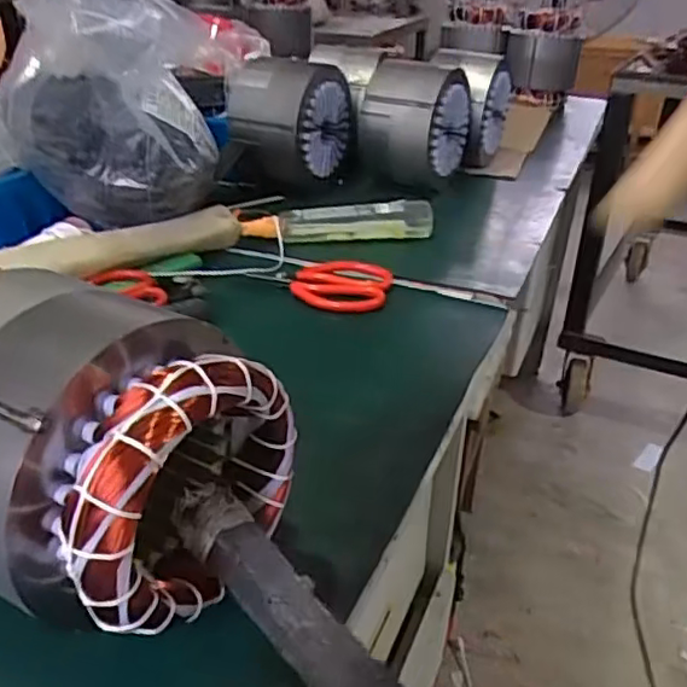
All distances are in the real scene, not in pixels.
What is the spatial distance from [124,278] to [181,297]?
0.062 metres

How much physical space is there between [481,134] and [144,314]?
2.849 feet

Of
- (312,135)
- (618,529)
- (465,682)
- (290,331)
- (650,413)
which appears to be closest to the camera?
(290,331)

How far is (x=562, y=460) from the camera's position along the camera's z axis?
1728 mm

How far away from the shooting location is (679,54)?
61.54 inches

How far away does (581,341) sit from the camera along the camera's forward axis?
1.695 m

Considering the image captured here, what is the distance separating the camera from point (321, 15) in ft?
7.055

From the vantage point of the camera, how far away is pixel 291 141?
2.990 feet

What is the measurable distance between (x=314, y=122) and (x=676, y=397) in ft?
4.310

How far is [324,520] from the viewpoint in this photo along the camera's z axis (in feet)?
1.406

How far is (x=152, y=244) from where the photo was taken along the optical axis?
0.722 metres

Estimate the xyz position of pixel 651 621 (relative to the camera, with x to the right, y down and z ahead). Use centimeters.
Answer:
(56.4, 50.7, 122.1)

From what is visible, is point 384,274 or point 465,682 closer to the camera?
point 384,274

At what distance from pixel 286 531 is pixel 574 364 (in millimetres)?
1472

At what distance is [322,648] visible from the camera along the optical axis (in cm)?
30.5

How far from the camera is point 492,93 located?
1046 millimetres

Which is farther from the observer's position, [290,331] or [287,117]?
[287,117]

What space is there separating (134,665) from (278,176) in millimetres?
702

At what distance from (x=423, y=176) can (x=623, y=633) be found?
35.10 inches

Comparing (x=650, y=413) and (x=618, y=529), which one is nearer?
(x=618, y=529)

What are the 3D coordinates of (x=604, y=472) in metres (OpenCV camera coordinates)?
(0.616, 0.305, 1.612)

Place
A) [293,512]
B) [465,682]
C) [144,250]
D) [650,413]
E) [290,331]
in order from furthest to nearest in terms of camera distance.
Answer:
[650,413] → [465,682] → [144,250] → [290,331] → [293,512]

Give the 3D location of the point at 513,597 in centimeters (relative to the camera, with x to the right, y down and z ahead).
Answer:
(31.8, 47.2, 125.7)
